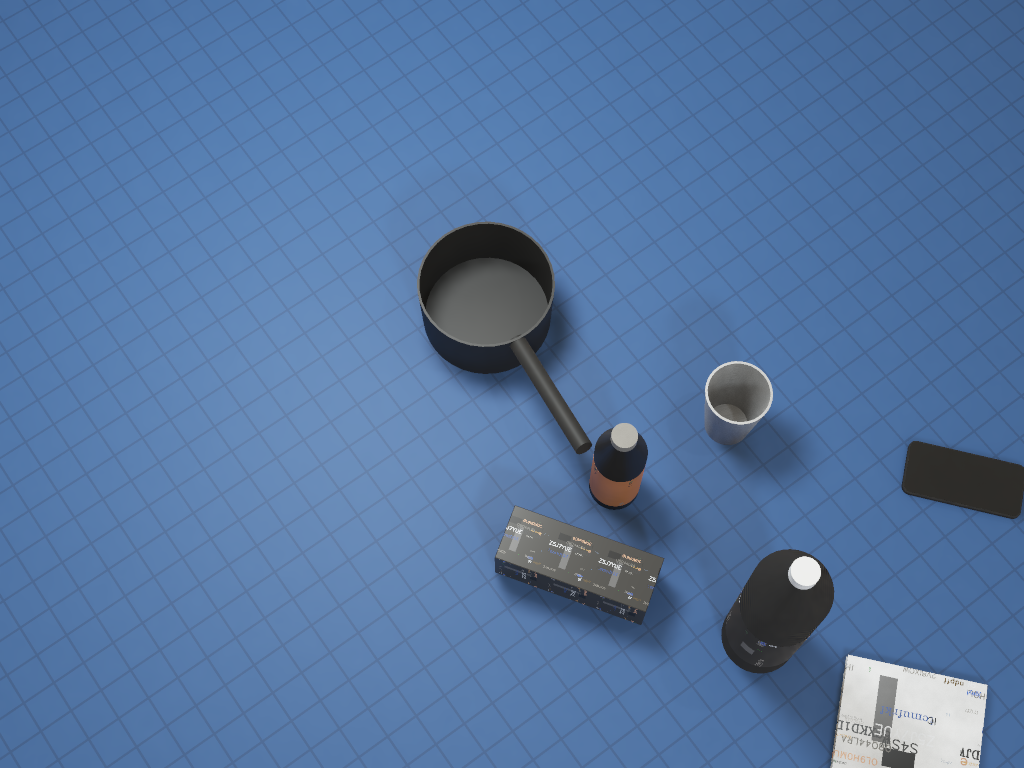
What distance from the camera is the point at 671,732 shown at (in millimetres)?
1766

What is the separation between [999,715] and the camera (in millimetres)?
1774

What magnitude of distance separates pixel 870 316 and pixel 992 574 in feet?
1.182

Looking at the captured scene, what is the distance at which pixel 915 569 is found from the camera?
183.7 cm

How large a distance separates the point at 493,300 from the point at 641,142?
0.309 m

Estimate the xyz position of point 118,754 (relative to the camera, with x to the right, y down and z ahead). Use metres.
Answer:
(-0.454, 0.428, 1.756)

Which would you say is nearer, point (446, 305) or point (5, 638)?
point (5, 638)

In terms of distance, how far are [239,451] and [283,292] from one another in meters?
0.222

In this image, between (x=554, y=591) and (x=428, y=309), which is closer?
(x=554, y=591)

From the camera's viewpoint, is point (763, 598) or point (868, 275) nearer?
point (763, 598)

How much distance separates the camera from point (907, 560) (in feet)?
6.041

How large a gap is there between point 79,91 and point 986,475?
1.300m

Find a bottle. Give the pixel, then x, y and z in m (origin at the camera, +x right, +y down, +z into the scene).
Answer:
(777, 610), at (0.273, 0.233, 1.563)

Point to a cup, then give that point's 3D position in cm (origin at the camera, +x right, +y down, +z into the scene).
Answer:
(735, 401), at (27.9, 2.2, 190.0)

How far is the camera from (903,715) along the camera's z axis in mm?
1762

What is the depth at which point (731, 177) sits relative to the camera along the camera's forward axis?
2.033m

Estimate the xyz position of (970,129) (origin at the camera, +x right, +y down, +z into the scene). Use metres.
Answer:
(0.621, -0.345, 2.060)

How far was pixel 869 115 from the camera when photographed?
2.068m

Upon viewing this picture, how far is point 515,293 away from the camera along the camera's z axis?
77.39 inches
